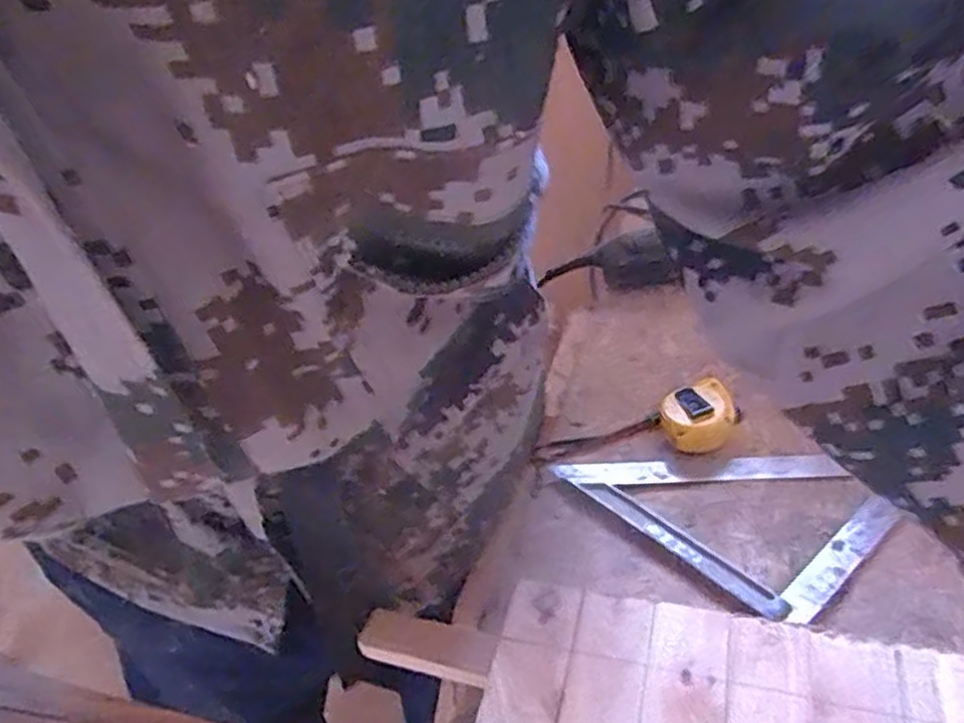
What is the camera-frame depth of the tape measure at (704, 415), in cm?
58.5
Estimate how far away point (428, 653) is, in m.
0.472
